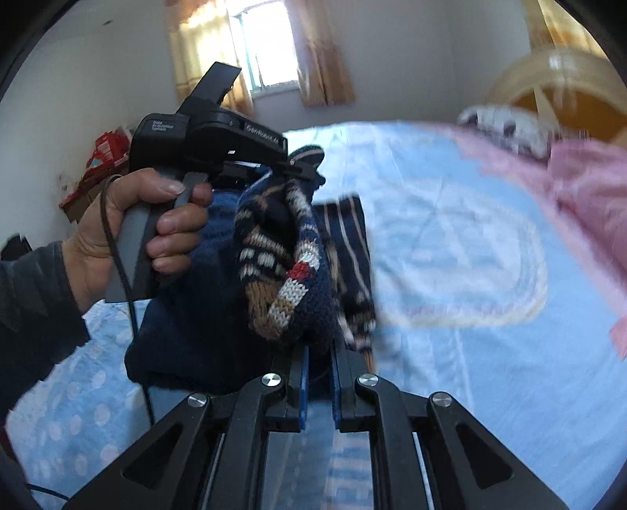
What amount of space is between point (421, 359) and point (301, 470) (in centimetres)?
12.3

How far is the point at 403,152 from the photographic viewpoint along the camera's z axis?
0.56 m

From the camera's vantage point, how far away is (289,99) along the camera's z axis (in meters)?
1.63

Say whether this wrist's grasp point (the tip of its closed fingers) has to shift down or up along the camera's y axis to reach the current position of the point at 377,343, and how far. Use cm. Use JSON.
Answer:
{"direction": "down", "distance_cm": 2.5}

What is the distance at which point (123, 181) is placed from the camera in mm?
109

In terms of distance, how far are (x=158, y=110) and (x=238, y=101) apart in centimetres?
96.2

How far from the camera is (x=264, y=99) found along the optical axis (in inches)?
64.31

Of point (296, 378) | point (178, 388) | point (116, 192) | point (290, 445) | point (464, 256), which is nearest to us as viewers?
point (296, 378)

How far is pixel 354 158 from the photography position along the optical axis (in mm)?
562

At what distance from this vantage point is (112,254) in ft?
0.36

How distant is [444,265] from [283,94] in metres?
2.03

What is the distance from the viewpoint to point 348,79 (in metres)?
1.43

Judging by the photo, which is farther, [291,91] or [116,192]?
[291,91]

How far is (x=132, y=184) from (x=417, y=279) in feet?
0.86

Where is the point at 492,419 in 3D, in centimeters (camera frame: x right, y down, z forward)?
(12.7, 10.7, 11.1)

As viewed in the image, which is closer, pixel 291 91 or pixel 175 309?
pixel 175 309

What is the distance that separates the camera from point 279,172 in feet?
0.64

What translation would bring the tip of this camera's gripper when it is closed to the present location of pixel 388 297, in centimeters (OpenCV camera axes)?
(7.1, -1.0, 9.8)

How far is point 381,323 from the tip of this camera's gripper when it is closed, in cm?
9.6

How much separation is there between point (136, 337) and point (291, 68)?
2206 millimetres

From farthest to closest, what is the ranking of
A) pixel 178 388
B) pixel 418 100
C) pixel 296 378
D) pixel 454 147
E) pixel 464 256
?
pixel 418 100 → pixel 454 147 → pixel 464 256 → pixel 178 388 → pixel 296 378

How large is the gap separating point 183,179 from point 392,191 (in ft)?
1.15

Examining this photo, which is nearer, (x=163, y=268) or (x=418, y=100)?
(x=163, y=268)

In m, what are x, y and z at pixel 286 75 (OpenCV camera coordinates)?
(-0.244, -1.650, 1.543)

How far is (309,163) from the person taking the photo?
0.24 meters

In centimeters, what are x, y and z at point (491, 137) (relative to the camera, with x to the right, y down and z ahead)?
(69.2, -52.0, 64.8)

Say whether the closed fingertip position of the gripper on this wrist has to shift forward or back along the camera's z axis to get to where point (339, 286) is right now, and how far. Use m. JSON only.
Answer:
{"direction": "forward", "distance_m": 0.084}
